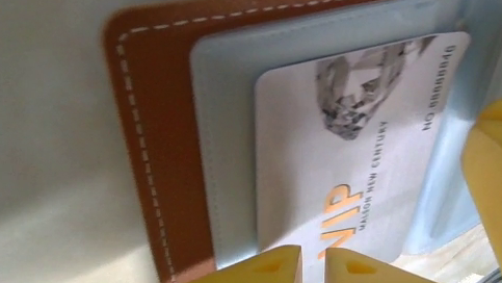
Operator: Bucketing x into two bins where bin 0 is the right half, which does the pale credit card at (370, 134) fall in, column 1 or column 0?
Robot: column 0
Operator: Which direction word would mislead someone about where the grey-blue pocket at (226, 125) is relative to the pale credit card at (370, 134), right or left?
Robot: right
